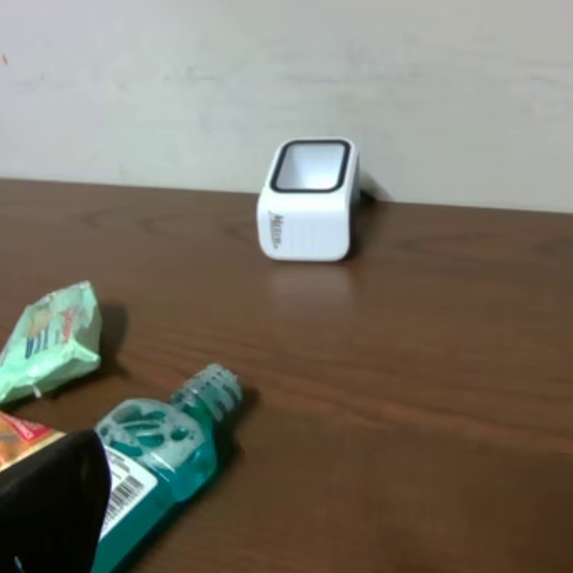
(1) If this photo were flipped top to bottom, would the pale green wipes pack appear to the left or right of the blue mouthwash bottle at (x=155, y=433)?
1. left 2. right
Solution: 1. left
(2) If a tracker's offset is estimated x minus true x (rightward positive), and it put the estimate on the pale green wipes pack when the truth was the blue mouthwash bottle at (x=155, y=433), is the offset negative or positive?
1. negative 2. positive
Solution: 1. negative
